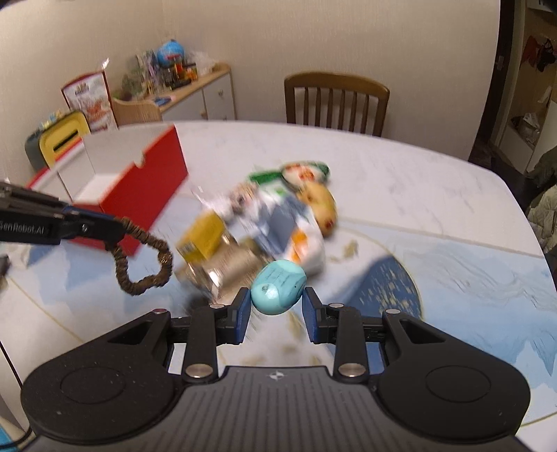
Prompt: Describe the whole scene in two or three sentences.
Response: A large table with a pale surface and bluish areas fills most of the view, with a pile of mixed colourful items in the middle and a red and white box to the left. A black gripper reaches in from the bottom, and another dark robotic gripper comes in from the left. Behind the table are a wooden chair with a slatted back and a cabinet with things on top.

Prompt: Which object, the white marbled table located at (400,181) or the spot located at (453,278), has more distance to the camera?
Response: white marbled table

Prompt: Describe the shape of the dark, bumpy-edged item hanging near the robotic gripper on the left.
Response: It is a curved, open loop.

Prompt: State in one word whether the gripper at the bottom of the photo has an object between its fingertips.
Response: Yes

Prompt: Seen from the camera, which is farther off, point (344,40) or point (64,244)?
Response: point (344,40)

Prompt: Please report the distance between the lens and the cluttered sideboard located at (195,87). (Unit: inches) A rough figure will do.
Response: 34

